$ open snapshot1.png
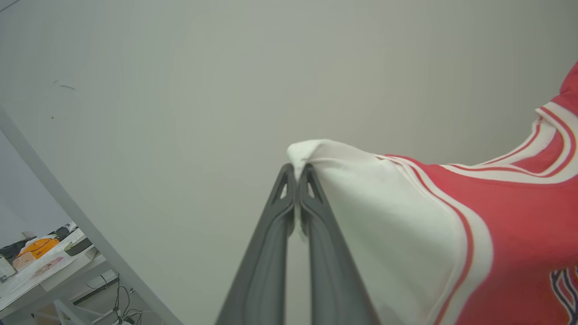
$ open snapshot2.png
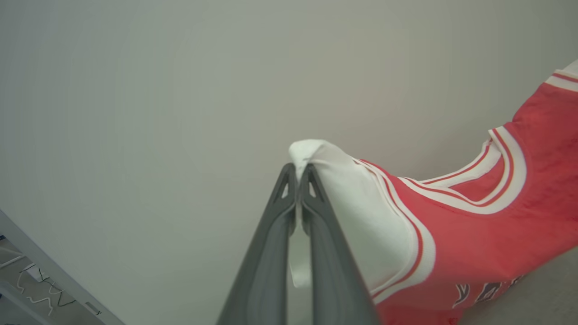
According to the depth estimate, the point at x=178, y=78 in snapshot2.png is 29.3 cm from the camera.
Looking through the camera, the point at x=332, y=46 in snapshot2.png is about 33.9 cm away.
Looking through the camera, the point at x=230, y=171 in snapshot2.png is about 35.8 cm away.
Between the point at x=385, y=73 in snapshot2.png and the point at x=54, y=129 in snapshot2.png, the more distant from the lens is the point at x=385, y=73 in snapshot2.png.
